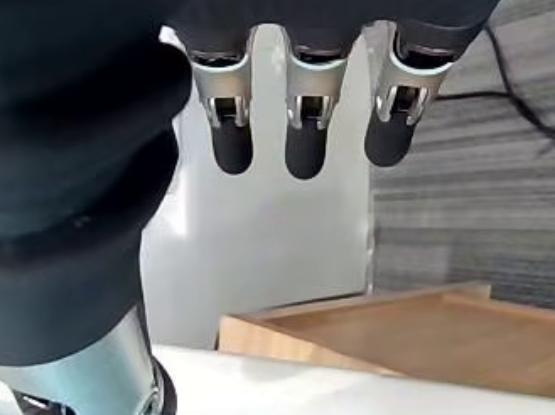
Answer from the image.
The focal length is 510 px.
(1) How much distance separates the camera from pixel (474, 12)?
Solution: 80 millimeters
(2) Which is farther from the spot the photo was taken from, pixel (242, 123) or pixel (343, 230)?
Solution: pixel (343, 230)
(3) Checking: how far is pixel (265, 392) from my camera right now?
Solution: 158 millimeters
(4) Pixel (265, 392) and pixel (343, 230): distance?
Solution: 606 millimeters
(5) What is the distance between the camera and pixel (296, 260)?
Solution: 700 millimeters
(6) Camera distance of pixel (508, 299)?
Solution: 703 millimeters
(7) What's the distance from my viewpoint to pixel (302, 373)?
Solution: 160 millimeters
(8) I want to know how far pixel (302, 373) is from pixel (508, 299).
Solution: 633 millimeters
